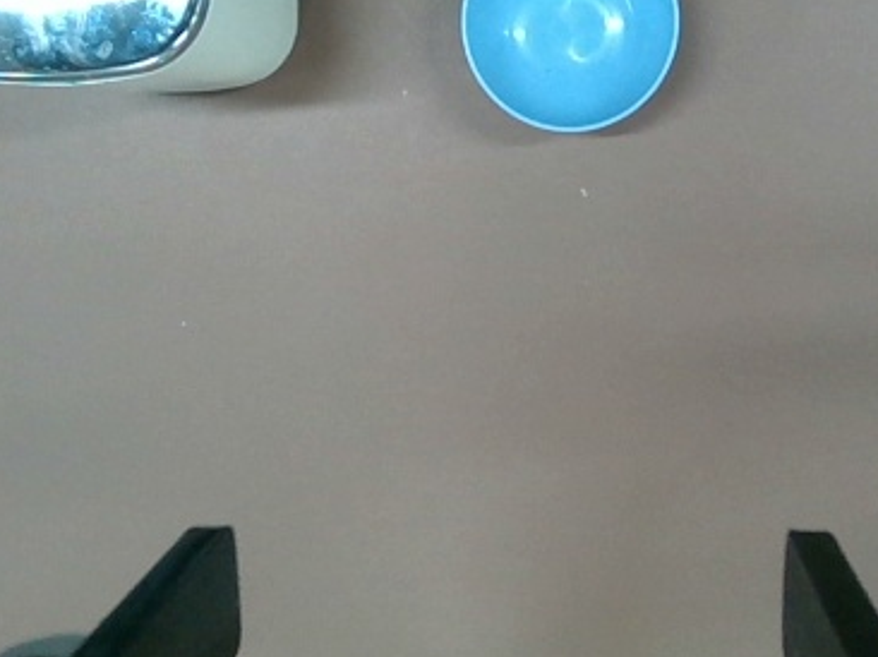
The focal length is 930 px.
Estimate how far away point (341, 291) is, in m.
0.65
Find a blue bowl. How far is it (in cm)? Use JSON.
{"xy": [569, 22], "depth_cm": 60.9}
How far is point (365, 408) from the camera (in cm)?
66.1
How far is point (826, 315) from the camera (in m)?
0.65
